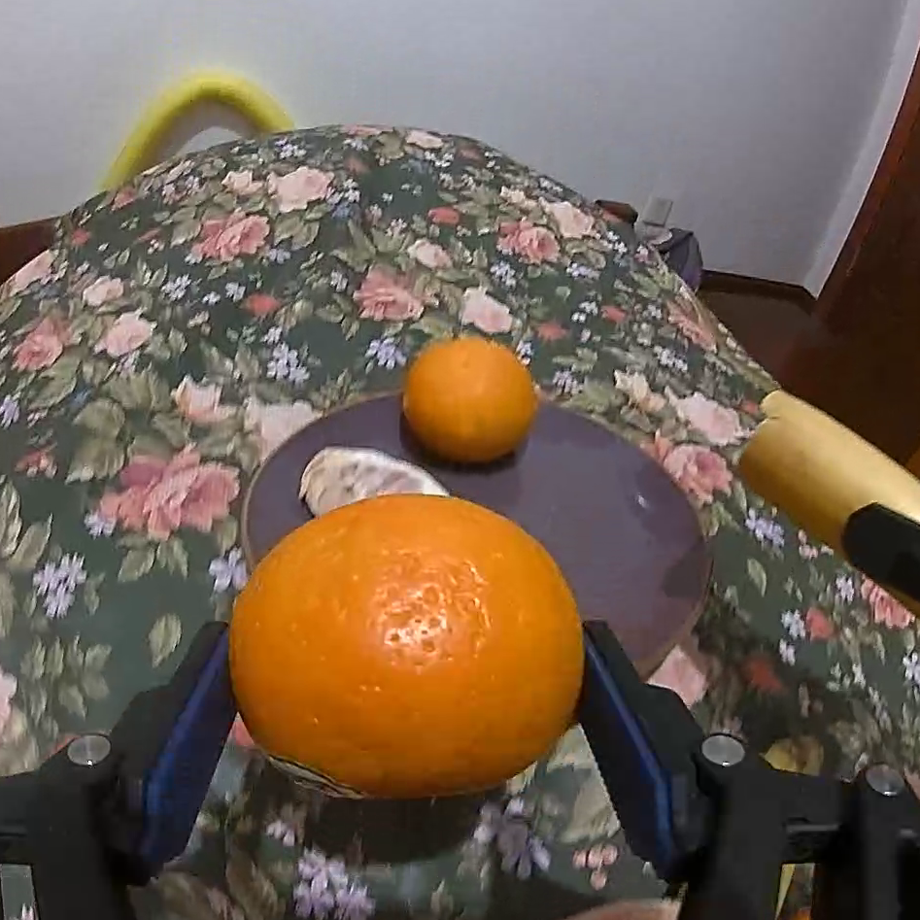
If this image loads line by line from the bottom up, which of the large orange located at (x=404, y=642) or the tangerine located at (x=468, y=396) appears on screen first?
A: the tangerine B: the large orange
B
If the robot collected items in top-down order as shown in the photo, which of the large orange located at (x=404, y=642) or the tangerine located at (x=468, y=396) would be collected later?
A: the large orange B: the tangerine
A
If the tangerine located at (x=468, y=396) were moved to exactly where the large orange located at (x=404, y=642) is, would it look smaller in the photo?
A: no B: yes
A
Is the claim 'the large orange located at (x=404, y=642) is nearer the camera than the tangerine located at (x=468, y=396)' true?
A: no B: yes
B
